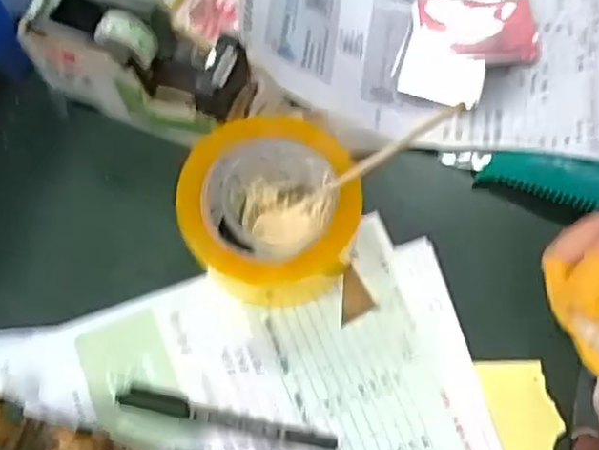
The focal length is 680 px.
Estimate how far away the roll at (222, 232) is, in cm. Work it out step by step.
Endpoints: (269, 115), (269, 307)
Physical span ≈ 12.1 cm
Span in the image = 307 - 115 = 192 px
Depth = focal length · physical span / span in the image = 680 · 12.1 / 192 = 42.9 cm
